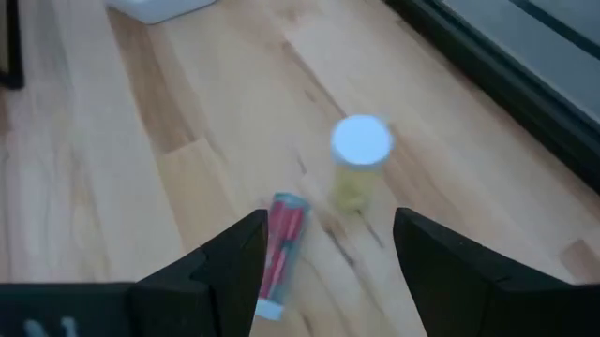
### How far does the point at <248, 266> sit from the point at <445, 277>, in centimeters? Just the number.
4.9

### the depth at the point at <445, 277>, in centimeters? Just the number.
7.1

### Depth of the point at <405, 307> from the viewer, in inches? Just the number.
6.1

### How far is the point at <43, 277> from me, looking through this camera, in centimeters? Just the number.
17.6

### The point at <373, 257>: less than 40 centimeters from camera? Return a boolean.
true

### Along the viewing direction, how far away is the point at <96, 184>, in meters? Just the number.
0.202

